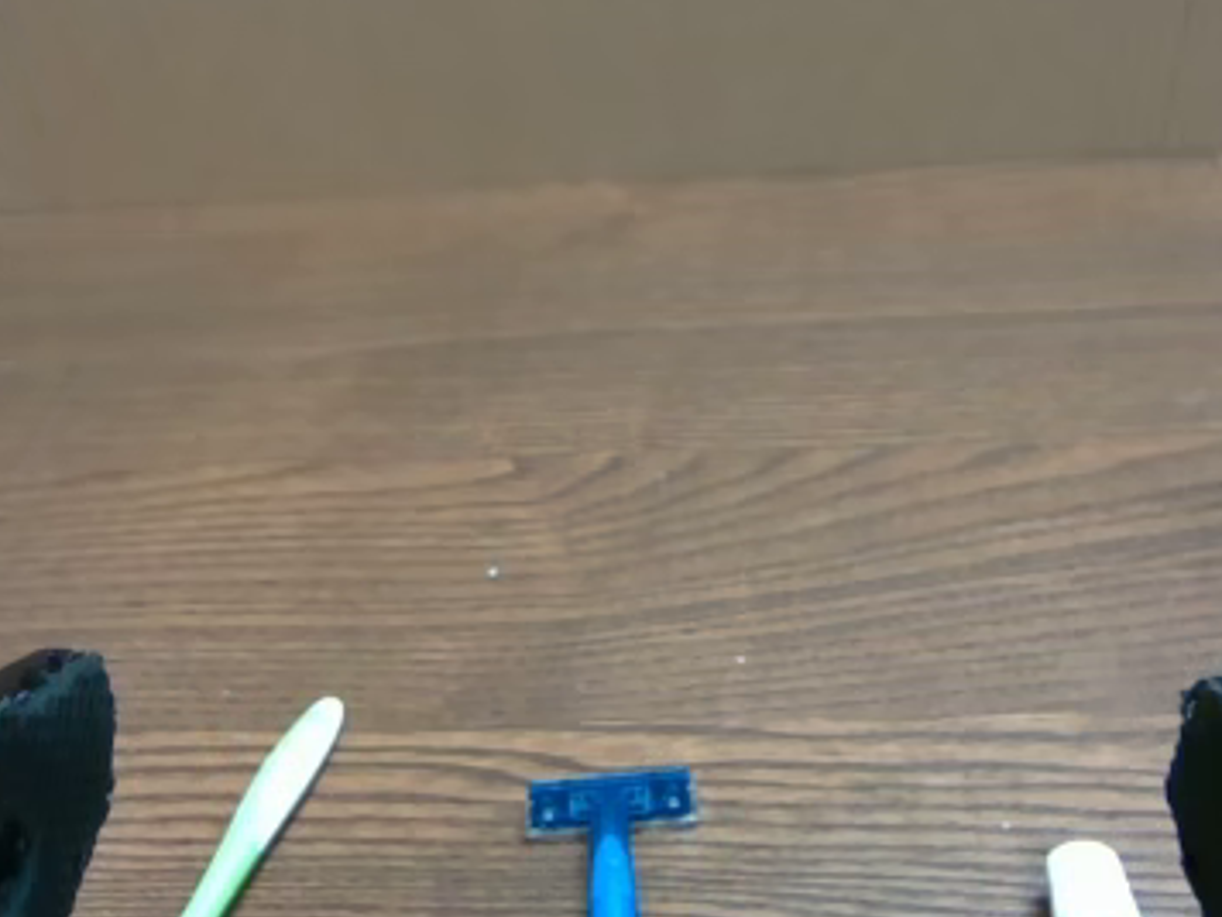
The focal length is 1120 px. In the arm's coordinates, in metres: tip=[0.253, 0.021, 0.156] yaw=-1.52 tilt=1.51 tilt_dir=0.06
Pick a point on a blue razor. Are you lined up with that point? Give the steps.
Blue razor: at (647, 798)
Going straight down, the gripper lands: below the picture
Offset right in the picture ≈ -0.008 m
Offset up in the picture ≈ 0.112 m
Picture right, in the arm's axes = (cos(yaw), sin(yaw)) = (cos(-1.52), sin(-1.52)) = (0.051, -0.999)
Picture up, in the arm's axes = (-sin(yaw), cos(yaw)) = (0.999, 0.051)
Move = offset right * picture right + offset up * picture up = -0.008 * (0.051, -0.999) + 0.112 * (0.999, 0.051) = (0.111, 0.014) m
New position = tip + move = (0.253, 0.021) + (0.111, 0.014) = (0.364, 0.035) m
Distance to move = sqrt(0.111^2 + 0.014^2) = 0.112 m
Lined up (within 0.02 m)? 0.112 >= 0.02, so no
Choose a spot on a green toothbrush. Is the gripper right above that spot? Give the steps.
Green toothbrush: at (286, 771)
Going straight down, the gripper lands: below the picture
Offset right in the picture ≈ -0.103 m
Offset up in the picture ≈ 0.125 m
Picture right, in the arm's axes = (cos(yaw), sin(yaw)) = (cos(-1.52), sin(-1.52)) = (0.051, -0.999)
Picture up, in the arm's axes = (-sin(yaw), cos(yaw)) = (0.999, 0.051)
Move = offset right * picture right + offset up * picture up = -0.103 * (0.051, -0.999) + 0.125 * (0.999, 0.051) = (0.120, 0.109) m
New position = tip + move = (0.253, 0.021) + (0.120, 0.109) = (0.373, 0.130) m
Distance to move = sqrt(0.120^2 + 0.109^2) = 0.162 m
Lined up (within 0.02 m)? 0.162 >= 0.02, so no
